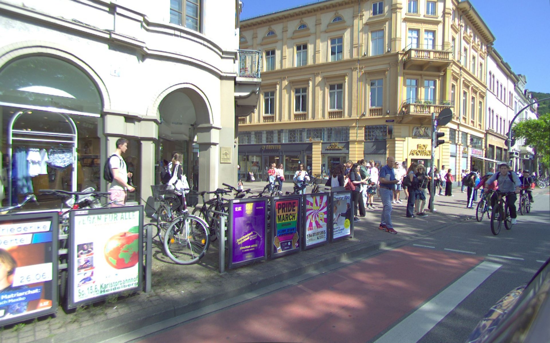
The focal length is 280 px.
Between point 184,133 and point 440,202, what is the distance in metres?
12.4

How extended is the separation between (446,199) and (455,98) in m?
15.8

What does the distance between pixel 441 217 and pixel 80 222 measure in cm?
1029

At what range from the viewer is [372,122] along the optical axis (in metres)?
24.2

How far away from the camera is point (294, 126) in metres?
27.2

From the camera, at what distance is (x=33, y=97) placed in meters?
7.17

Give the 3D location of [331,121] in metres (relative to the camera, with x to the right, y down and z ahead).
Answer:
(5.45, -4.04, 25.64)

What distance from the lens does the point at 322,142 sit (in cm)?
2593

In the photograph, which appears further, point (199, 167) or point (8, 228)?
point (199, 167)

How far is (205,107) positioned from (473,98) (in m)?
29.8

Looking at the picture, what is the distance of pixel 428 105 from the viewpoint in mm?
22429

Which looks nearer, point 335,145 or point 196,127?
point 196,127

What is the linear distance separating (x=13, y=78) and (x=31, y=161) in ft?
6.22

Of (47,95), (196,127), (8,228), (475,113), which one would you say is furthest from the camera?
(475,113)

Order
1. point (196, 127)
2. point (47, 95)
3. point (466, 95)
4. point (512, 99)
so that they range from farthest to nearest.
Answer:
point (512, 99) → point (466, 95) → point (196, 127) → point (47, 95)

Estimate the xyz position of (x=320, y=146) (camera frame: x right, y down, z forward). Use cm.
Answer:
(452, -195, 2597)

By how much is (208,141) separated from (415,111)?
18.7m

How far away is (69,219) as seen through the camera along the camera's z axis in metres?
6.80

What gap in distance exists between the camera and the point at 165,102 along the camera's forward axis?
954 cm

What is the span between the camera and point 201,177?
9552 mm

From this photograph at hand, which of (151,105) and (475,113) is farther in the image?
(475,113)

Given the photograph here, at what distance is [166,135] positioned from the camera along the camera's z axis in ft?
41.9

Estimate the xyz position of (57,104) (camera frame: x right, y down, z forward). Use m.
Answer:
(-5.87, -1.68, 7.79)
